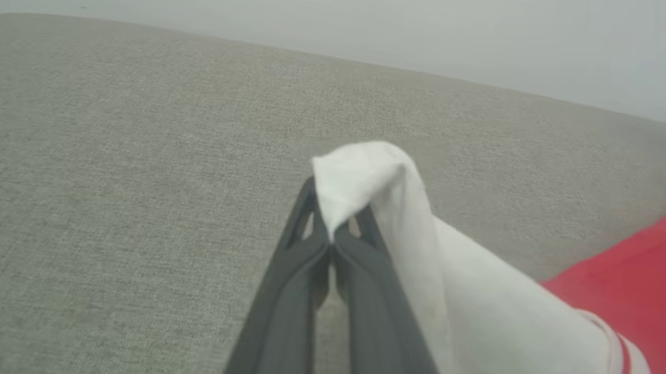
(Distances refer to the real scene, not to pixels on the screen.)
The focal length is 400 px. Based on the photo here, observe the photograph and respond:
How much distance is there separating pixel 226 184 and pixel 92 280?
0.272 feet

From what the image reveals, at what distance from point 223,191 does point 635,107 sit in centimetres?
69.5

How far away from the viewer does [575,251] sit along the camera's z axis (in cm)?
23.9

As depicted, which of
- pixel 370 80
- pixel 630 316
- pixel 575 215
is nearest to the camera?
pixel 630 316

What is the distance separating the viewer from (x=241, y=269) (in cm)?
20.0

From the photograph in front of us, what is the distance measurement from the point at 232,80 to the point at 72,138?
0.427 feet

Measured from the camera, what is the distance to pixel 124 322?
17.6 centimetres

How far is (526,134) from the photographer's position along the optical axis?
13.29 inches

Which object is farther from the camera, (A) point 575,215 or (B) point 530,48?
(B) point 530,48

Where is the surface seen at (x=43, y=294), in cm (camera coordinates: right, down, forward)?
(-12.8, 4.8, 17.9)

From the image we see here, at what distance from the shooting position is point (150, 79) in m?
0.316

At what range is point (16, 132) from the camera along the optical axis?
9.75 inches

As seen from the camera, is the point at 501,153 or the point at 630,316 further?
the point at 501,153

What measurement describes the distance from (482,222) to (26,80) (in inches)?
13.55

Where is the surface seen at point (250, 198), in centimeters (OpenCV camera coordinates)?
(-4.8, 0.7, 23.3)

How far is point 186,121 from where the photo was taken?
27.9 cm

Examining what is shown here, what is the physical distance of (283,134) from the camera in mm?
283

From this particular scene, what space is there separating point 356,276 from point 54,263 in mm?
179

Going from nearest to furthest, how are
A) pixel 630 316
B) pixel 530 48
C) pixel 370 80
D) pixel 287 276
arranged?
1. pixel 287 276
2. pixel 630 316
3. pixel 370 80
4. pixel 530 48

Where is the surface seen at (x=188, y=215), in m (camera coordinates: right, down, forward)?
(-0.078, 0.015, 0.219)

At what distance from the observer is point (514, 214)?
0.835 feet

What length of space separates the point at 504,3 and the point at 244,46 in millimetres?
372

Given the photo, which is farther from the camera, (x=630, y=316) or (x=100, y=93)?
(x=100, y=93)
